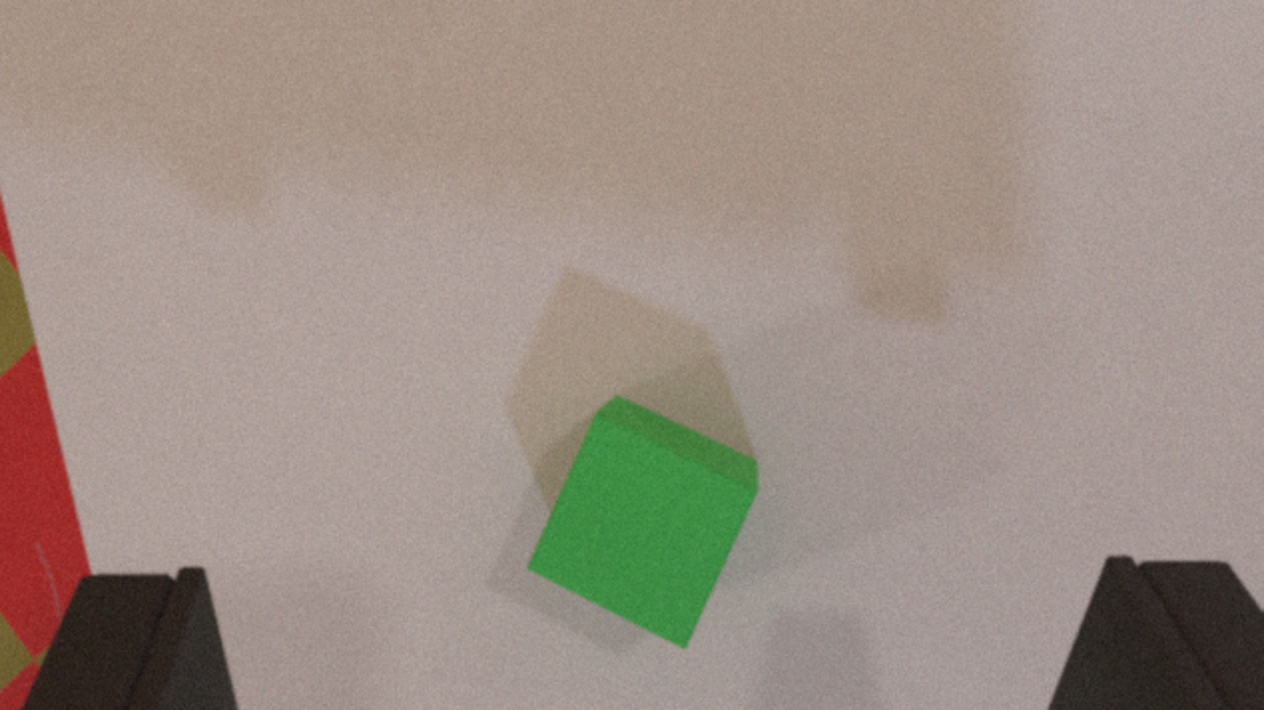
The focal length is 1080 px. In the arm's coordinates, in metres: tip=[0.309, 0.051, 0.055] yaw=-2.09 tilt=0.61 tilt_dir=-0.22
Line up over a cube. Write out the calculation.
Cube: at (646, 519)
Going straight down, the gripper lands at: (677, 549)
Offset right in the image ≈ -0.003 m
Offset up in the image ≈ 0.003 m
Image right, in the arm's axes = (cos(yaw), sin(yaw)) = (cos(-2.09), sin(-2.09)) = (-0.496, -0.868)
Image up, in the arm's axes = (-sin(yaw), cos(yaw)) = (0.868, -0.496)
Move = offset right × image right + offset up × image up = -0.003 × (-0.496, -0.868) + 0.003 × (0.868, -0.496) = (0.004, 0.001) m
Goal = tip + move = (0.309, 0.051) + (0.004, 0.001) = (0.313, 0.052) m
Distance to move = √(0.004² + 0.001²) = 0.004 m
Already lined up (within 0.02 m)? 0.004 < 0.02, so yes
